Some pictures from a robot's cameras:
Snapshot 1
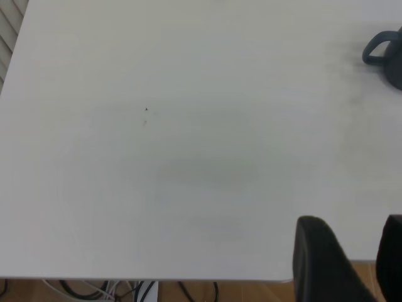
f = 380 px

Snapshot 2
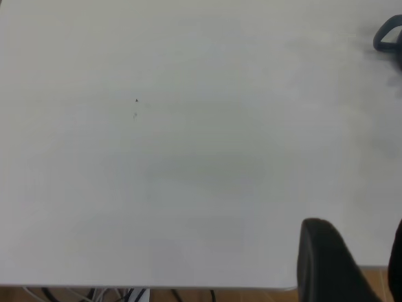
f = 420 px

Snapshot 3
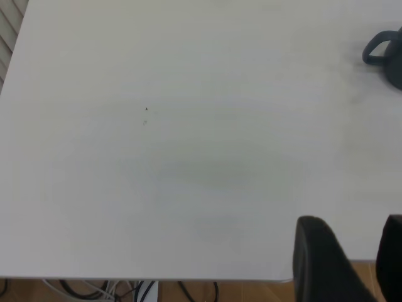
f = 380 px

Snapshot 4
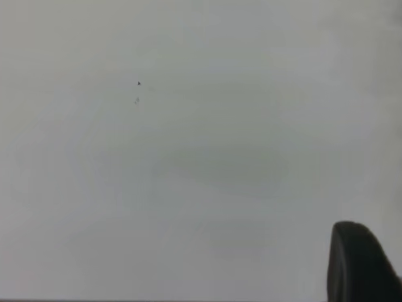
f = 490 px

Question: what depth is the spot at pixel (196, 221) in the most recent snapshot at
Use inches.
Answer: 19.0

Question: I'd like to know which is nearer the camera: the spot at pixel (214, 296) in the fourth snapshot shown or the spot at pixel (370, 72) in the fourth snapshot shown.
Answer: spot at pixel (214, 296) in the fourth snapshot shown

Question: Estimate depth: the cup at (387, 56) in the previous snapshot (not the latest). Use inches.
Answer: 22.0

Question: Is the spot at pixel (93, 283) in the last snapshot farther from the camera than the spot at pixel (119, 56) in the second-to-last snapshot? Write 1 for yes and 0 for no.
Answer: 0

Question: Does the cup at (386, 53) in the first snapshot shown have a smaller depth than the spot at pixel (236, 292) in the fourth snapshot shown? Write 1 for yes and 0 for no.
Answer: 0

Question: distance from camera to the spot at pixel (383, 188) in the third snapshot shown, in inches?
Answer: 19.3

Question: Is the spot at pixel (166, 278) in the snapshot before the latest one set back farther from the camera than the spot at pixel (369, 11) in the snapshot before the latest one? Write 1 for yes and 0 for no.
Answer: 0

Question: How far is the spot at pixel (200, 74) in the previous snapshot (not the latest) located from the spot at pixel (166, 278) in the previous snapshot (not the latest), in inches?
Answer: 11.8

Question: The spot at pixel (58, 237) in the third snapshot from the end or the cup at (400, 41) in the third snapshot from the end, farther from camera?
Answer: cup at (400, 41) in the third snapshot from the end

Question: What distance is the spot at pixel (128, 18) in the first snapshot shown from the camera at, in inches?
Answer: 25.2

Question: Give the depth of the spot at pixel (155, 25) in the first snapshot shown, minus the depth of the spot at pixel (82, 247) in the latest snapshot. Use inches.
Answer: 6.1

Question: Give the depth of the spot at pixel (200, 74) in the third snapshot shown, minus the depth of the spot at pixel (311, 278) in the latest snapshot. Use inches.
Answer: 5.1

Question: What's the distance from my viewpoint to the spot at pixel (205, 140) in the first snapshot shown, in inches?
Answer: 20.9

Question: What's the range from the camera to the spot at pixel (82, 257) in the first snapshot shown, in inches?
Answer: 18.2

